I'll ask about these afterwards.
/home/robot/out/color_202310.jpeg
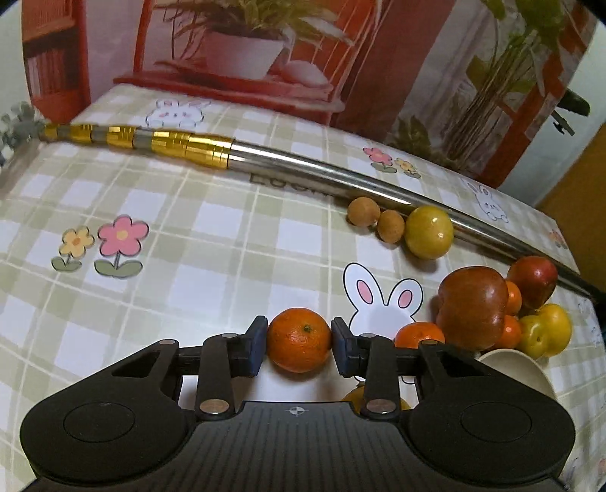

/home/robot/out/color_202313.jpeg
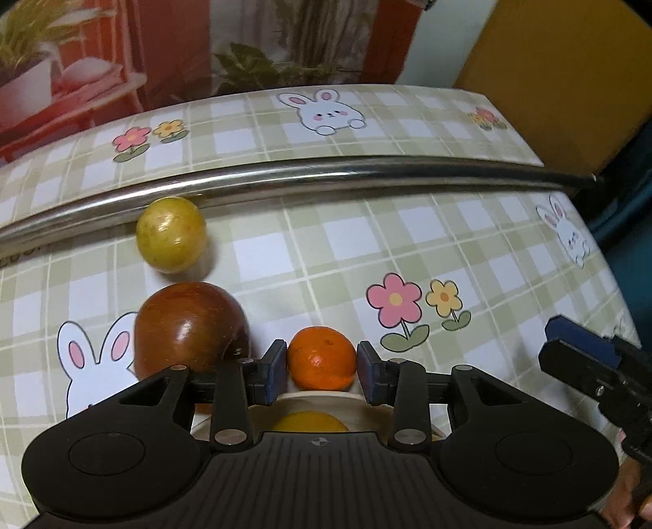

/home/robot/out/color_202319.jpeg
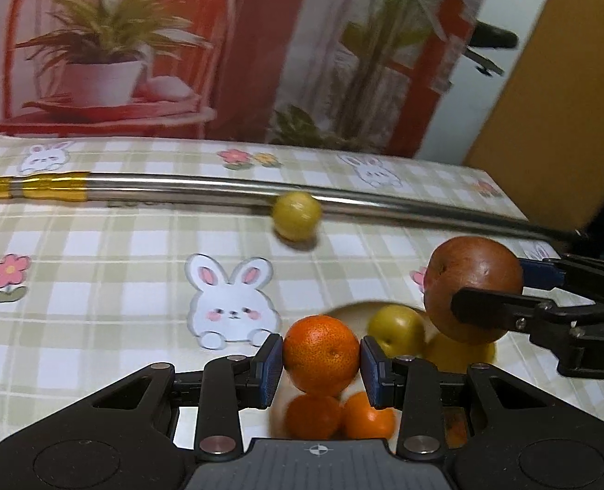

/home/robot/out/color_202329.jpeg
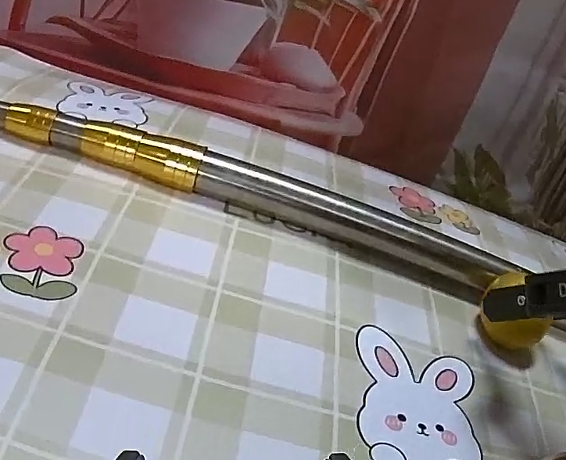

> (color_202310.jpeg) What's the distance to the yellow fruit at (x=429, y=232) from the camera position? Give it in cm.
22.1 cm
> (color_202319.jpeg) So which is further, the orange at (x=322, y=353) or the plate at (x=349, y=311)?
The plate
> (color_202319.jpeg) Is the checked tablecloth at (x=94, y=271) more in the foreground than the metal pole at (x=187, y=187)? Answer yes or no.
Yes
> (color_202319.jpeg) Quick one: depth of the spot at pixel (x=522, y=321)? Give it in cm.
13.6 cm
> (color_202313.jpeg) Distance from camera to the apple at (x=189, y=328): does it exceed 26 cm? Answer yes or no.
No
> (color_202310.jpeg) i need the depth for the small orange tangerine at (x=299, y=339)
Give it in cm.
13.8 cm
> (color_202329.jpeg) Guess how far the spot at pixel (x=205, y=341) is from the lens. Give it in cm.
27.2 cm
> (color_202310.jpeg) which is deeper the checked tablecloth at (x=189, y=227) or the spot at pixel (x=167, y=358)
The checked tablecloth at (x=189, y=227)
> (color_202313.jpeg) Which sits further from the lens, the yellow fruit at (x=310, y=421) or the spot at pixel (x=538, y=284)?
The spot at pixel (x=538, y=284)
